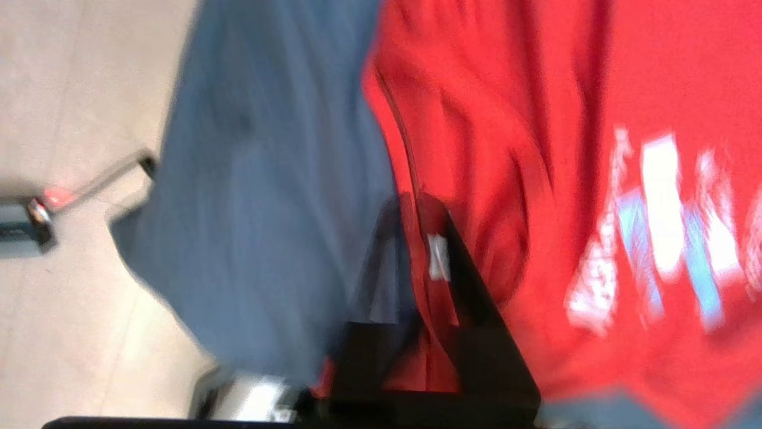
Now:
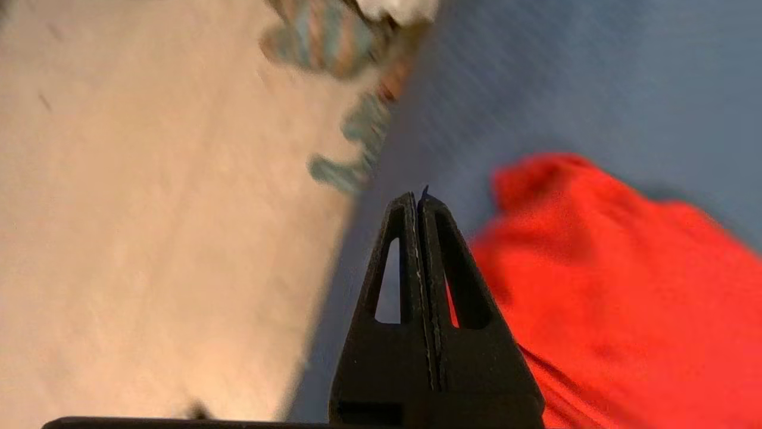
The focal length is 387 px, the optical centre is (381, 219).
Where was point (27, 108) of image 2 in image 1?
out of view
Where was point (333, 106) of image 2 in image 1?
out of view
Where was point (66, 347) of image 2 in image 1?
out of view
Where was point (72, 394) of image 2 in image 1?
out of view
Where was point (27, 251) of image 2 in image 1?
out of view
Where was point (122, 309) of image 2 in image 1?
[36, 43]
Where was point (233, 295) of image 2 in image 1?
[167, 46]
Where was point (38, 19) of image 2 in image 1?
out of view
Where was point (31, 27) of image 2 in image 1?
out of view
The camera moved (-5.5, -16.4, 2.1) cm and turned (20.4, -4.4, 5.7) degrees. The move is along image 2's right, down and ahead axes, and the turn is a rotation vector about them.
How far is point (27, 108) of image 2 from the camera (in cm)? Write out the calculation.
In image 1: out of view, so can't triangulate
Estimated depth: about 73.0 cm
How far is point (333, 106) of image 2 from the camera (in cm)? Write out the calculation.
In image 1: out of view, so can't triangulate
Estimated depth: about 82.6 cm
